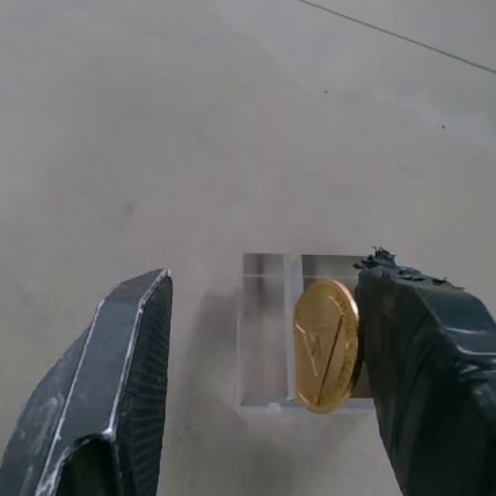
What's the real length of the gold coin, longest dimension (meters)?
0.024
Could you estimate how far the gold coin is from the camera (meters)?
0.097
